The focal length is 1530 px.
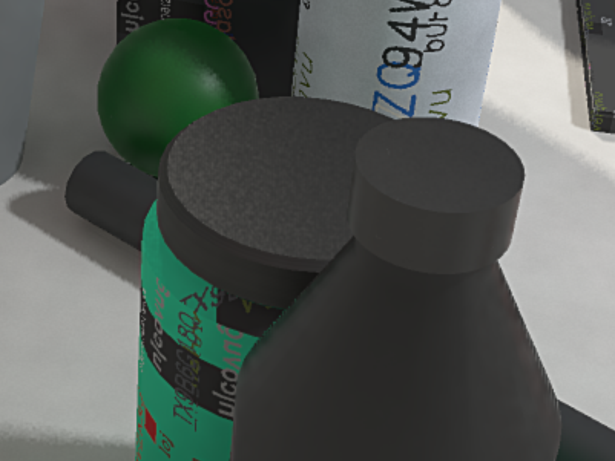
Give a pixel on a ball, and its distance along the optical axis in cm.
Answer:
(167, 86), 54.1 cm

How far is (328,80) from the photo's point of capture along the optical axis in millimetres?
538

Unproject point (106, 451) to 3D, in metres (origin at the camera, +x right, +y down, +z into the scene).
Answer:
(-0.061, 0.067, 0.463)

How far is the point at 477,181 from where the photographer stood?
0.264 m

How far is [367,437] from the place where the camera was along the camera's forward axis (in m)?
0.273

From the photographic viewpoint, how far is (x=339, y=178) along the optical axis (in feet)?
1.172

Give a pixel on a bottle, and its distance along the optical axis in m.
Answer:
(390, 447), 0.273 m

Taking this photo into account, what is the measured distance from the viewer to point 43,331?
50.4 cm

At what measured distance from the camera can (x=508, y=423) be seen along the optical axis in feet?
0.915

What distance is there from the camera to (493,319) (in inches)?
10.82

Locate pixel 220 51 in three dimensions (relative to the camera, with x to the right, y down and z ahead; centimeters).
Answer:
(-3.1, -6.4, 55.2)

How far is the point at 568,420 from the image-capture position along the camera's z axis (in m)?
0.454
